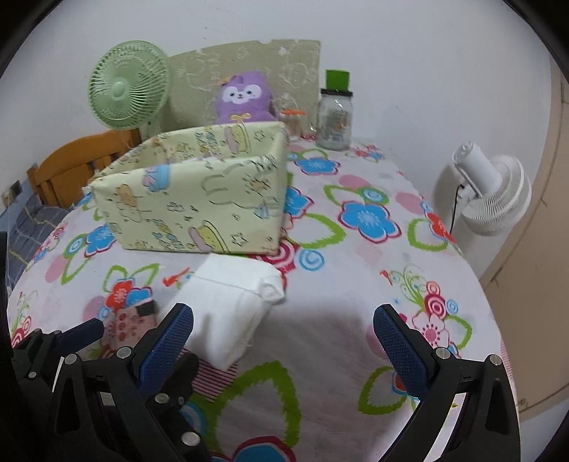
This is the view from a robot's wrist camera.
Distance of the spot at pixel column 274, row 227 from the lens?
around 18.6 centimeters
Between the spot at pixel column 279, row 359 and the spot at pixel column 125, row 233, how much farther out is the latter?
around 5.6 centimeters
Can you tell me which is farther away, the spot at pixel column 274, row 215 or the spot at pixel column 325, row 150?
the spot at pixel column 325, row 150
From where this photo was taken, how far away is the spot at pixel column 318, row 317?
around 16.3 centimeters
What is the direct line distance between the spot at pixel column 318, row 317 and the spot at pixel column 243, row 187?
around 11.5 centimeters
